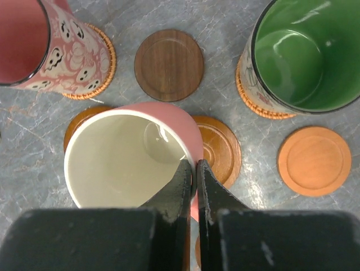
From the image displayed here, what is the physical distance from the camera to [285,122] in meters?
0.300

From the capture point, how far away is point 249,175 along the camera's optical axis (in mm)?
314

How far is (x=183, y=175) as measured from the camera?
11.4cm

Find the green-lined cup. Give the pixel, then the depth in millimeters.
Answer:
(317,51), 267 millimeters

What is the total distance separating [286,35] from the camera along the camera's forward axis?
27.4 cm

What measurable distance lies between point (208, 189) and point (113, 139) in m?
0.111

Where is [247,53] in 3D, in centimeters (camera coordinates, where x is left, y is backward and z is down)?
(-5.9, -20.9, -7.2)

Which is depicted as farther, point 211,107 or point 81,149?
point 211,107

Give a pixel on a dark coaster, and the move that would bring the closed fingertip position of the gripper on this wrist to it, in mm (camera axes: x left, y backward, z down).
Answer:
(169,65), offset (22, -160, -106)

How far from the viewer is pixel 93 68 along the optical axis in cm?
27.9

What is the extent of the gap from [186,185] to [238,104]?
0.738 feet

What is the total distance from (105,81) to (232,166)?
0.197 metres

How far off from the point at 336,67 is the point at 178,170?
0.215m

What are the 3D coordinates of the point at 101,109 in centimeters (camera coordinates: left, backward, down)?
(10.2, -32.5, -3.4)

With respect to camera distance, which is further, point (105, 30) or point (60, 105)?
point (60, 105)

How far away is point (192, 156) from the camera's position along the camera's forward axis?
13.5 centimetres

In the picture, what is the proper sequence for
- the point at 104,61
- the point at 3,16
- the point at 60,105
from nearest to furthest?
the point at 3,16 → the point at 104,61 → the point at 60,105

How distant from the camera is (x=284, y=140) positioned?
11.88 inches

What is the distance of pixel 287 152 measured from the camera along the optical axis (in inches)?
11.70
